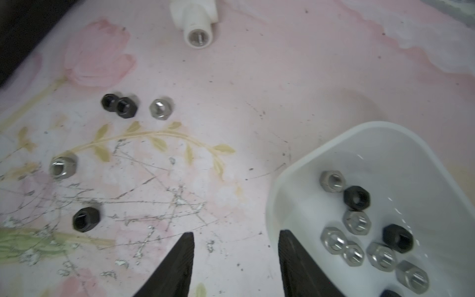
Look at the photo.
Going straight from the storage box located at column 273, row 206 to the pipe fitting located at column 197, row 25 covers 25 cm.
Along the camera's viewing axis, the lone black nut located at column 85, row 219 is 21 cm out.
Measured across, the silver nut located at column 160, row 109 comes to 3 cm.
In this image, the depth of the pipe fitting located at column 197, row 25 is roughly 23 cm.
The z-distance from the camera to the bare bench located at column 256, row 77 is 24 cm.
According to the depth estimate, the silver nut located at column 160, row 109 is 23 cm from the camera.
